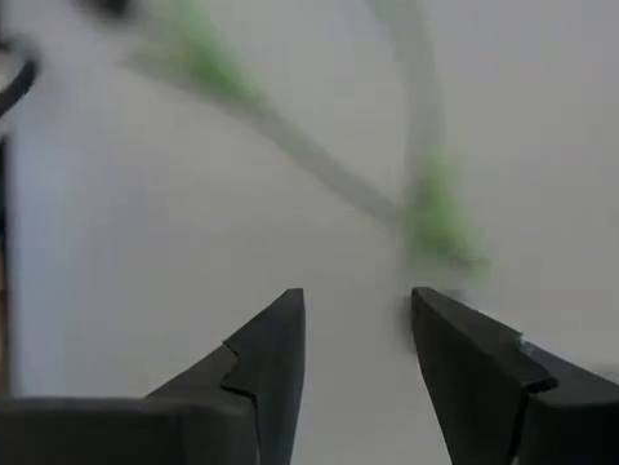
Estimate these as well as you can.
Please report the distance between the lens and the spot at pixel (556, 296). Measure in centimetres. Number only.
30.7
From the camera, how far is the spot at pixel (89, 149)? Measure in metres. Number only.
0.283
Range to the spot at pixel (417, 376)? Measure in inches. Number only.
12.1
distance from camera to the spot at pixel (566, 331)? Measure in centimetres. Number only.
30.7
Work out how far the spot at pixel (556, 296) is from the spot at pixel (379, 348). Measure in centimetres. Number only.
13.9
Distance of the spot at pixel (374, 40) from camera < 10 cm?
No.
